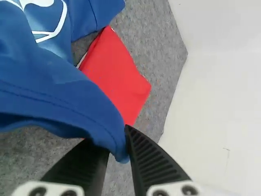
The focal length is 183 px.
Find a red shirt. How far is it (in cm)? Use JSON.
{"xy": [112, 69], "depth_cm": 28.5}
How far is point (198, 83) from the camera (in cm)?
59.1
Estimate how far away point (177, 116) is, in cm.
56.5
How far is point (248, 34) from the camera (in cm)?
52.1
